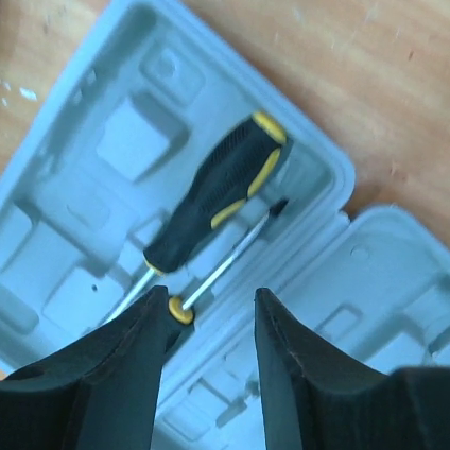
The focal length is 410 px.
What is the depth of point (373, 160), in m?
0.18
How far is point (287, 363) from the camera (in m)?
0.08
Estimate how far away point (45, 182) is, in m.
0.20
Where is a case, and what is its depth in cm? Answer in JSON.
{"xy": [152, 89], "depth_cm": 18.2}
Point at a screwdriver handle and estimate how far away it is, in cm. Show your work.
Location: (239, 166)
Opposite edges: (154, 267), (275, 122)
Apparent size = sqrt((275 - 154)^2 + (267 - 122)^2) = 189 px
Physical size: about 8.3 cm
Distance = focal length * physical size / apparent size = 410 * 8.3 / 189 = 18.0 cm
